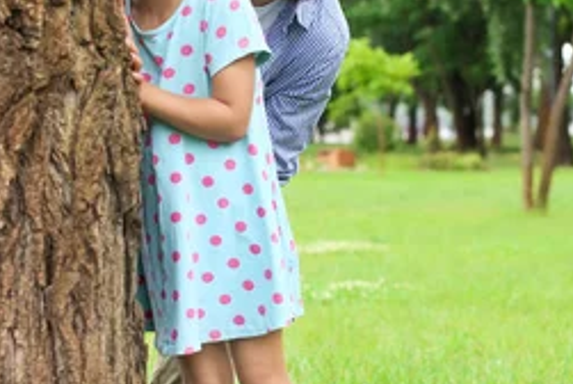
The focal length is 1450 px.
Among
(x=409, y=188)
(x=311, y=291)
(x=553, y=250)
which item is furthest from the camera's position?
(x=409, y=188)

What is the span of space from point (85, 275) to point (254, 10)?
3.69 feet

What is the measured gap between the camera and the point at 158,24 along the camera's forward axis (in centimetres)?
340

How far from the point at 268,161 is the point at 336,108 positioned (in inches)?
1360

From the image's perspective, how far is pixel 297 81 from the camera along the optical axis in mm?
4041

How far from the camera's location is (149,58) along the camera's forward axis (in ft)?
11.1

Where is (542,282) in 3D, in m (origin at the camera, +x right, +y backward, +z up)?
(1.74, -9.79, -0.61)

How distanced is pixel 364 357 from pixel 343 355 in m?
0.14

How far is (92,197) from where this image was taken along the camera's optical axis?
2.81 metres

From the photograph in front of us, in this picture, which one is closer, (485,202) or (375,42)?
(485,202)

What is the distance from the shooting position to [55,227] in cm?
275

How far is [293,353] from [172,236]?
3.75m

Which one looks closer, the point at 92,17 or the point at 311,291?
the point at 92,17

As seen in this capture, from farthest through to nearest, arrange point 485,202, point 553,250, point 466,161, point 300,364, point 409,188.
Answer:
point 466,161
point 409,188
point 485,202
point 553,250
point 300,364

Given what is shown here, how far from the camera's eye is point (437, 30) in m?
38.4

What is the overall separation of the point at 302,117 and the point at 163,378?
894 millimetres

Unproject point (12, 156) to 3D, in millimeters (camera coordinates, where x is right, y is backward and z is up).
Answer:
(-500, -2678, 65)

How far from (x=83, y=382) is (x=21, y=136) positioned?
19.3 inches

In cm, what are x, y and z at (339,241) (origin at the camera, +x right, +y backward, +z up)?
(51, -1392, -47)

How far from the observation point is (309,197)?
900 inches

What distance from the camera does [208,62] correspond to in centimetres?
330

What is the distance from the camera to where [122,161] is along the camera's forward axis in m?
2.91
